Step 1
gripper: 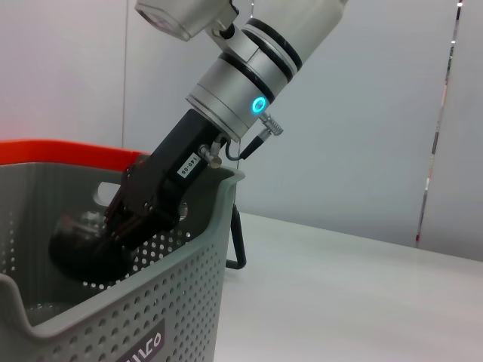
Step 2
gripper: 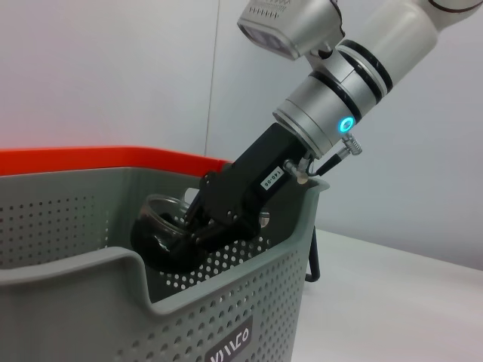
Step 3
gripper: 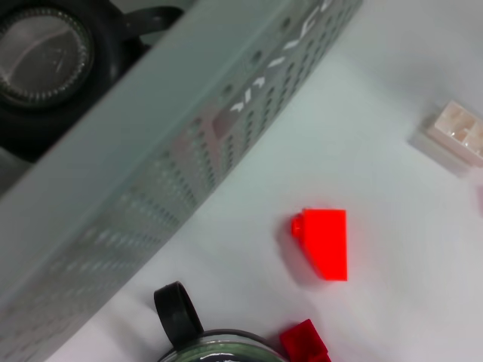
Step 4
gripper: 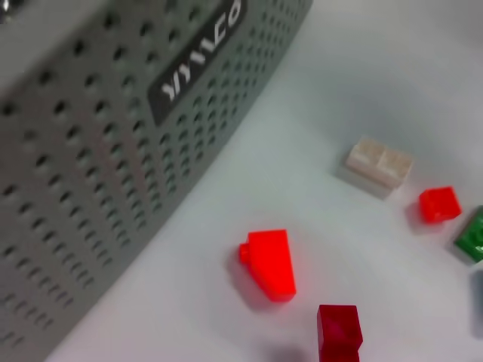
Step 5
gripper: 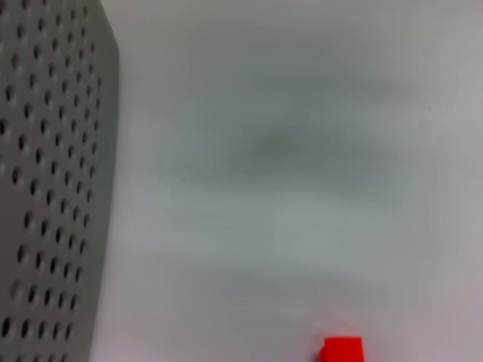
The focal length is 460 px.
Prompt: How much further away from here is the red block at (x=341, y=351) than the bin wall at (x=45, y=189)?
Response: 4.4 cm

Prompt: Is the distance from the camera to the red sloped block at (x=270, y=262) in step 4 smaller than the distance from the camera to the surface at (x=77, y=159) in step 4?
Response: no

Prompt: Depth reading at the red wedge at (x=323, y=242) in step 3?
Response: 20.2 cm

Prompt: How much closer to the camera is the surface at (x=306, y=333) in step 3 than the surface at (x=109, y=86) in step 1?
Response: 40.8 cm

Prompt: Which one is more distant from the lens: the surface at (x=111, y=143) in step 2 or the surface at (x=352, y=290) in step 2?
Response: the surface at (x=352, y=290) in step 2

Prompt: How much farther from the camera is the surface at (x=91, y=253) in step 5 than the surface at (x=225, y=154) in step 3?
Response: 2.9 cm

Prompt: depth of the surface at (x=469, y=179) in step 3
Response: 22.3 cm

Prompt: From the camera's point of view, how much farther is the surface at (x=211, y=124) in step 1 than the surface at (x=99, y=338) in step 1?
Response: 16.5 cm

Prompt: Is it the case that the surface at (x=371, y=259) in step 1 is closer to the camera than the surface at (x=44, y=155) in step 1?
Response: no

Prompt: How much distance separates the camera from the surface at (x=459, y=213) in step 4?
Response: 23.7 cm

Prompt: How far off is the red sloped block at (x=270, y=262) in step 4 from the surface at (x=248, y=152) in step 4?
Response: 7.0 cm

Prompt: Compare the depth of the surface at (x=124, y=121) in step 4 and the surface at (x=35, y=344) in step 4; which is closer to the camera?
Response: the surface at (x=124, y=121) in step 4

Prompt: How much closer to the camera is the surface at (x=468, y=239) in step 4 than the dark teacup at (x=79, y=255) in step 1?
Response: 20.1 cm

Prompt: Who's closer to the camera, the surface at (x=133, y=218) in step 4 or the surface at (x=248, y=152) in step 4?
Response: the surface at (x=133, y=218) in step 4

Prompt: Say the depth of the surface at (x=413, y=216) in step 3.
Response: 22.0 cm

